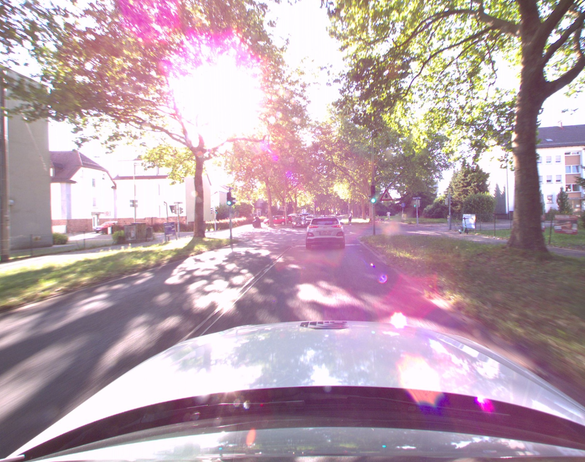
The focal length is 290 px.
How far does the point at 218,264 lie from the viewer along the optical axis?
9669 millimetres

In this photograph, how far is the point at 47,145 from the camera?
2027 centimetres

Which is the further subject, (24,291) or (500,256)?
(500,256)

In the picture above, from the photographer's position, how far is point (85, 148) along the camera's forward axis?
14458 millimetres

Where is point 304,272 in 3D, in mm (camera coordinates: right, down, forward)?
(348, 1071, 7731)

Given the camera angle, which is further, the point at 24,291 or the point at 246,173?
the point at 246,173

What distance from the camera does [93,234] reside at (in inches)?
1608

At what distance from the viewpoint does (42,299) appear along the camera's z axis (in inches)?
242

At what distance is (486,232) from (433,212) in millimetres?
38271

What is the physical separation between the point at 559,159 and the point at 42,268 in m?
53.9

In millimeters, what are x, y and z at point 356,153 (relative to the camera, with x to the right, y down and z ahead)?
(7366, -8677, 31560)

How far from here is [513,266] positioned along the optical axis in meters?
6.29

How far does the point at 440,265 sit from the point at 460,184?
44695mm

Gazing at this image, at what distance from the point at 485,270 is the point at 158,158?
76.3ft

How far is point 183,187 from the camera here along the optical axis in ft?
136

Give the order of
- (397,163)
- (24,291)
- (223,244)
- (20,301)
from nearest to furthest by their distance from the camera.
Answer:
(20,301) → (24,291) → (223,244) → (397,163)

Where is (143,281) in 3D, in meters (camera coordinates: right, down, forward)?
(-3.63, 1.20, 7.59)

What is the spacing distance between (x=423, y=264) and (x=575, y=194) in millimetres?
47415

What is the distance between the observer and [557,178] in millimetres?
36690

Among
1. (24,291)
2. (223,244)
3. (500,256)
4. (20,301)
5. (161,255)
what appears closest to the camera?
(20,301)

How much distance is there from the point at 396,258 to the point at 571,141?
46.6m

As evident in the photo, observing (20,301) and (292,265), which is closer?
(20,301)

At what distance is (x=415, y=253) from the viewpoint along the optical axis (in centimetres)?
933
